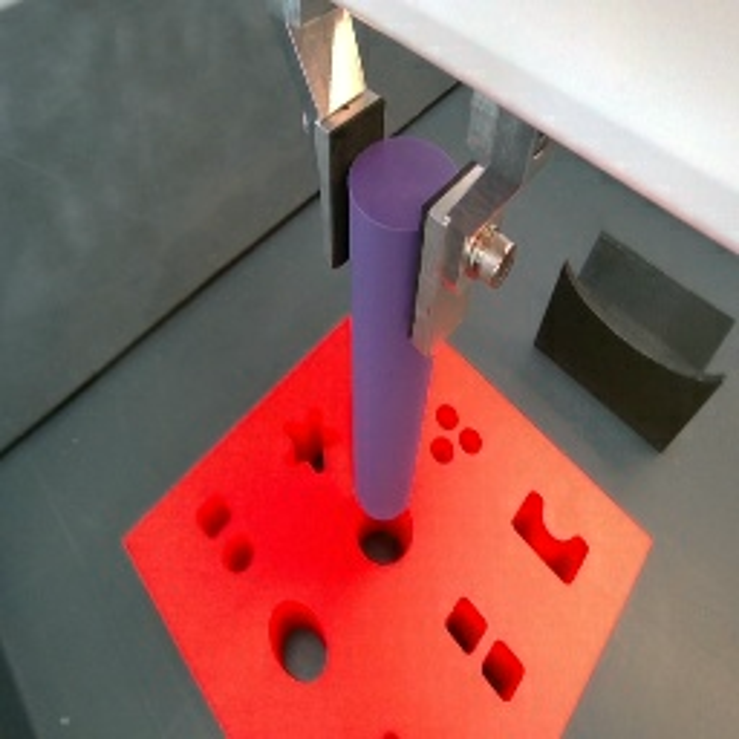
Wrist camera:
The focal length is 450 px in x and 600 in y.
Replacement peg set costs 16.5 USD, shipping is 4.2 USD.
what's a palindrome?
It's a word or phrase that reads the same forwards and backwards, like "level".
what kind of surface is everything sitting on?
A flat, dark grey surface
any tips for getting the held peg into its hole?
Keep it upright and centered over a matching round hole, then lower it slowly so it doesn't jam.
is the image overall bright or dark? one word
Bright
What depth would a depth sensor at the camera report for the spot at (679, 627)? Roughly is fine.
0.29 m
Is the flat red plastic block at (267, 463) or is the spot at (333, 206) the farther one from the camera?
the flat red plastic block at (267, 463)
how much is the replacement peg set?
16.5 USD
